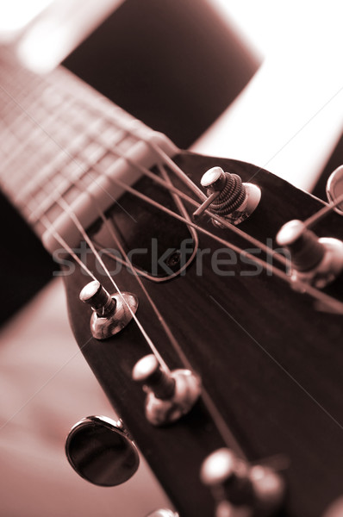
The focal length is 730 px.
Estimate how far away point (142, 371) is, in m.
0.15
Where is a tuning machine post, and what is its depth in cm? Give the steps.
Position in the image: (241, 486)
Endpoints: (202, 466), (282, 505)
Size in the image = √((282 - 202)² + (505 - 466)²) = 89 px
Actual size ≈ 1.7 cm
Depth = focal length × actual size / size in the image = 730 × 1.7 / 89 = 13.9 cm
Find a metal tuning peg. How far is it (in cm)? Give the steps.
Position in the image: (102, 451)
Endpoints: (71, 427), (131, 476)
Size in the image = √((131 - 71)² + (476 - 427)²) = 77 px
Actual size ≈ 2.0 cm
Depth = focal length × actual size / size in the image = 730 × 2.0 / 77 = 19.0 cm
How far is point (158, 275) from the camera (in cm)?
19.9
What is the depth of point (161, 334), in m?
0.19
